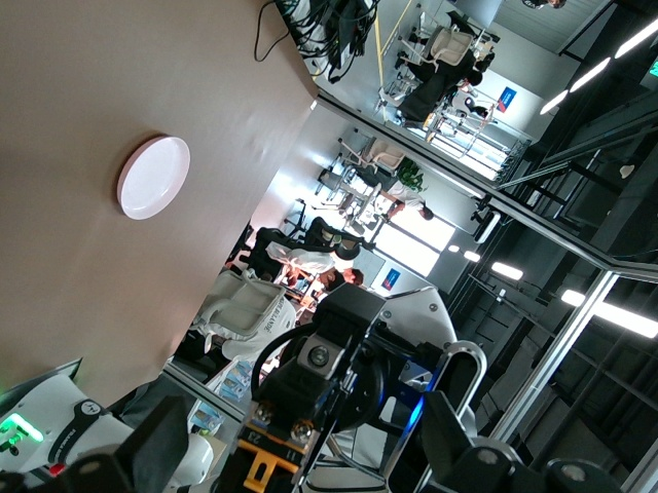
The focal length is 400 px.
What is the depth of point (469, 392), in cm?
26.1
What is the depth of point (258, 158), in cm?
126.7
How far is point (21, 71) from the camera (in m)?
0.467
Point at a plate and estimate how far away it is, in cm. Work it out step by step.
Location: (154, 174)
Endpoints: (126, 215), (178, 137)
Span in the image = sqrt((178 - 126)^2 + (215 - 137)^2) = 94 px
Actual span ≈ 18.5 cm
Depth = focal length * actual span / span in the image = 400 * 18.5 / 94 = 78.7 cm
